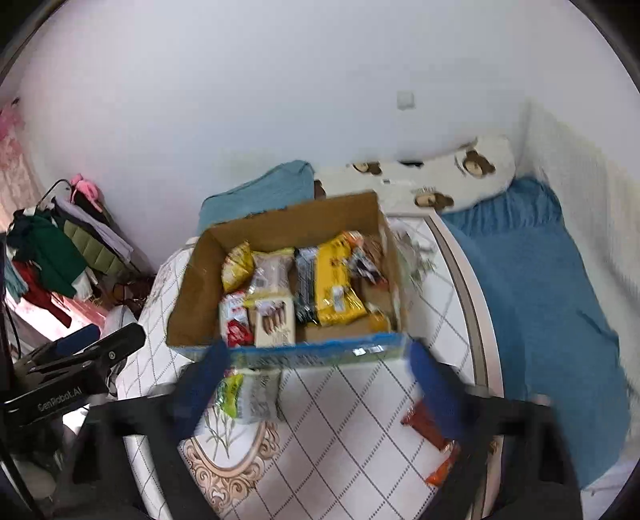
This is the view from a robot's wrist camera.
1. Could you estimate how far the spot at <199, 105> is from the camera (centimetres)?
approx. 89.8 cm
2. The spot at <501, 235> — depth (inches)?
approx. 29.9 in
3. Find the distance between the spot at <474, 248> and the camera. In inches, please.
approx. 16.5 in
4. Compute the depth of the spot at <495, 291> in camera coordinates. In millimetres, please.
approx. 333 mm
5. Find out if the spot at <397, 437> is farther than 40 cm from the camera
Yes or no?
no
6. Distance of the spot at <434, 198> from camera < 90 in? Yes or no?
yes
